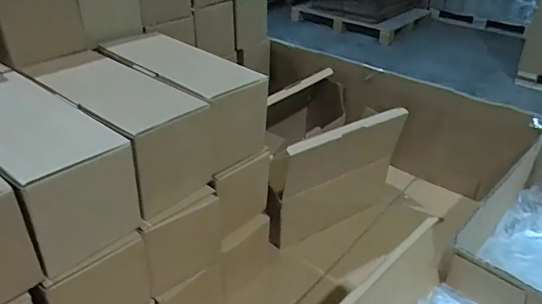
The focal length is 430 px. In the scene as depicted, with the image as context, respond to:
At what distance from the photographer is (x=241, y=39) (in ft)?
2.721

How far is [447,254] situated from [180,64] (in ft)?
1.231

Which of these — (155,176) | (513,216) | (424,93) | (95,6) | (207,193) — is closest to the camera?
(155,176)

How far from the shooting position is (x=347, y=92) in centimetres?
83.4

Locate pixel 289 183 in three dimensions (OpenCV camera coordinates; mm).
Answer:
(25, 43, 594)

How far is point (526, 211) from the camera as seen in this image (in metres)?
0.669

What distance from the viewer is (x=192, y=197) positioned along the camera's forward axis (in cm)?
45.8

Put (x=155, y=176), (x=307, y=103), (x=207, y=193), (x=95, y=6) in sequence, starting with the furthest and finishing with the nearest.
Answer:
(x=307, y=103) > (x=95, y=6) > (x=207, y=193) > (x=155, y=176)

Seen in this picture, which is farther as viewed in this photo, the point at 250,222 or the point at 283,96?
the point at 283,96

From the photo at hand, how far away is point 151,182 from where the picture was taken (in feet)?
1.350

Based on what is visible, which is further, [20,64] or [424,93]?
[424,93]

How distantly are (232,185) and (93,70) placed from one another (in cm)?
20.9

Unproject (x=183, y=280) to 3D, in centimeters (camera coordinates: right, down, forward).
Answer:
(-9.8, 14.4, 48.6)

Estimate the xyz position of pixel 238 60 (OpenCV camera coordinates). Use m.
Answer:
(-0.063, -0.179, 0.843)

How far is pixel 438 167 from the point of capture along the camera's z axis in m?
0.752

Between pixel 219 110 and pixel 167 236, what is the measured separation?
0.138m

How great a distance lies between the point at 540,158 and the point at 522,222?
0.100 meters

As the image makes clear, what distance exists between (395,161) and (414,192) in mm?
65

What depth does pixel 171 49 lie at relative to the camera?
548 millimetres

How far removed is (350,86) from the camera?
2.725 ft

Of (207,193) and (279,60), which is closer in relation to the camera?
(207,193)

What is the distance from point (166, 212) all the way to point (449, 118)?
511mm

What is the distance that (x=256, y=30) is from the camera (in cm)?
86.1
